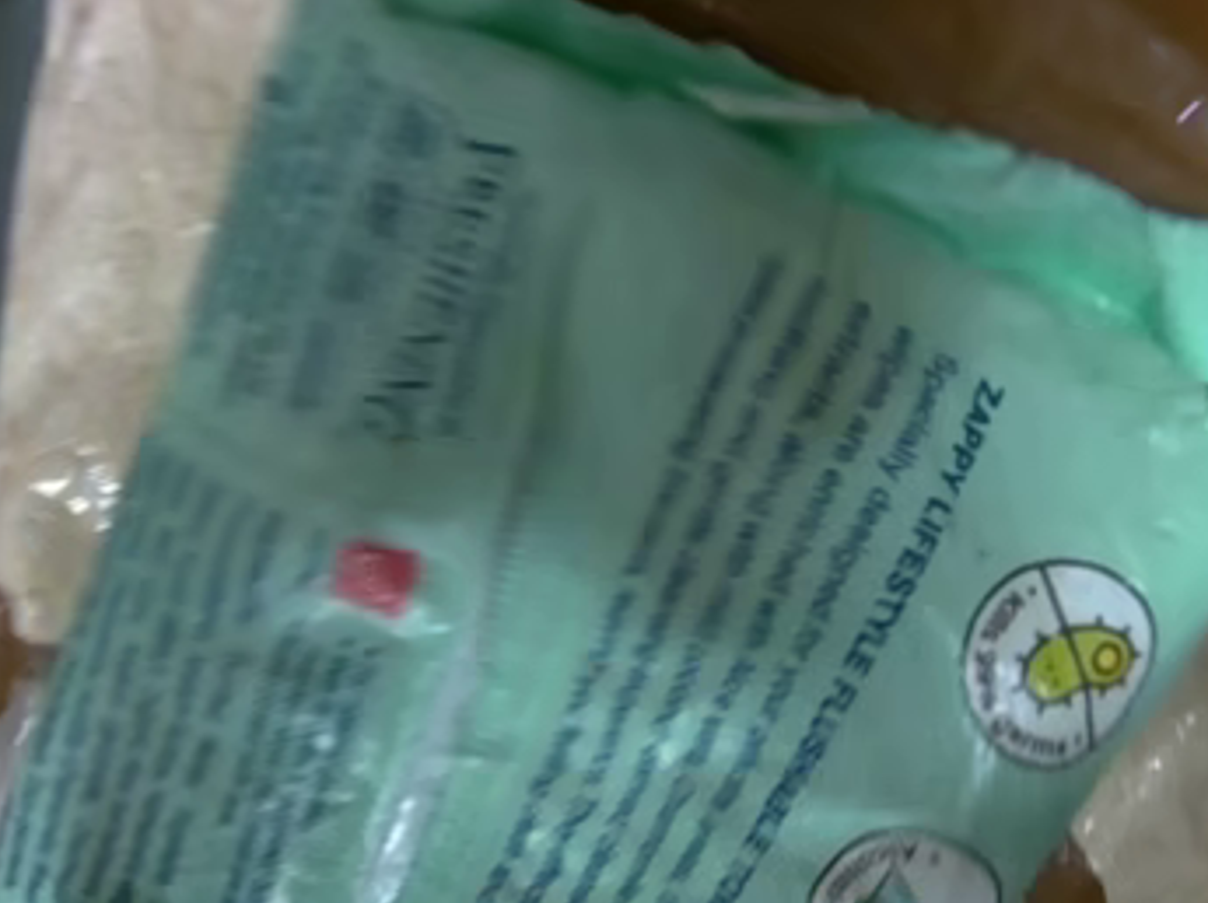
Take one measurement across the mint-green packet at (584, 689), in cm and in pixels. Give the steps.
True span ≈ 7.0 cm
Opposite edges: (118, 525), (1045, 853)
Span in pixels = sqrt((1045 - 118)^2 + (853 - 525)^2) = 983 px
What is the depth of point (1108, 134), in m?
0.075
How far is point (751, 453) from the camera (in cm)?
7.2
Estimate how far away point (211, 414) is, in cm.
8.0
